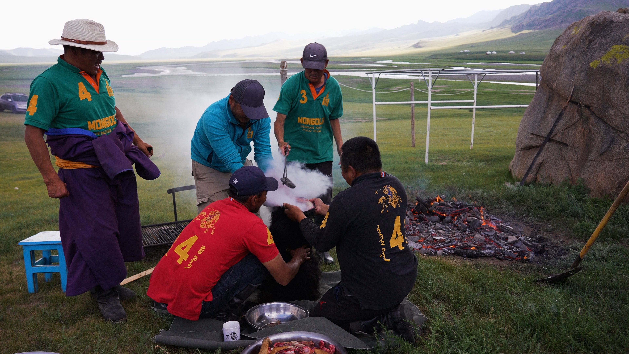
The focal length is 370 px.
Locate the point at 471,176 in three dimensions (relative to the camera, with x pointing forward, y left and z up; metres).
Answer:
(8.53, -3.60, 0.01)

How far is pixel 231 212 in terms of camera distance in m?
3.06

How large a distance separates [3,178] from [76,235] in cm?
987

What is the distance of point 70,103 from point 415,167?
8176mm

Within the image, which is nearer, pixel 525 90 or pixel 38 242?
pixel 38 242

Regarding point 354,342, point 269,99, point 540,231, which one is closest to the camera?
point 354,342

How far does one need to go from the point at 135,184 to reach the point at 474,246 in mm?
4415

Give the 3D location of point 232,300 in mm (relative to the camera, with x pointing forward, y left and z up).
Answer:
(3498, 765, -1154)

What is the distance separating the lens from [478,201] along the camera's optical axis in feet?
22.6

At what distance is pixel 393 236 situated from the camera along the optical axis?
9.76ft

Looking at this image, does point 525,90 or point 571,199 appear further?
point 525,90

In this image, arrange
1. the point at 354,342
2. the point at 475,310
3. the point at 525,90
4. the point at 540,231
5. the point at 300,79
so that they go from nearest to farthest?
1. the point at 354,342
2. the point at 475,310
3. the point at 300,79
4. the point at 540,231
5. the point at 525,90

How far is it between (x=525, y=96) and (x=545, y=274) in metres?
39.4

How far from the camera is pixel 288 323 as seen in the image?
3111 millimetres

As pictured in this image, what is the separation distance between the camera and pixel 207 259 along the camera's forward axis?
3.08m

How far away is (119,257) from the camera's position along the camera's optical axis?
137 inches

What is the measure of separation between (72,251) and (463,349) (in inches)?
136

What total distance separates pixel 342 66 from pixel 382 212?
185 feet

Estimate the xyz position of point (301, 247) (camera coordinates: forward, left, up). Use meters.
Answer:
(3.61, 0.13, -0.68)

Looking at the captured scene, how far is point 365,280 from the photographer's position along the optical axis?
9.84 ft

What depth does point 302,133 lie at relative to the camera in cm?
464

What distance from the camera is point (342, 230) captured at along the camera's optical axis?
293 centimetres

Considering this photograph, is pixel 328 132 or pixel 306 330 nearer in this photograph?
pixel 306 330
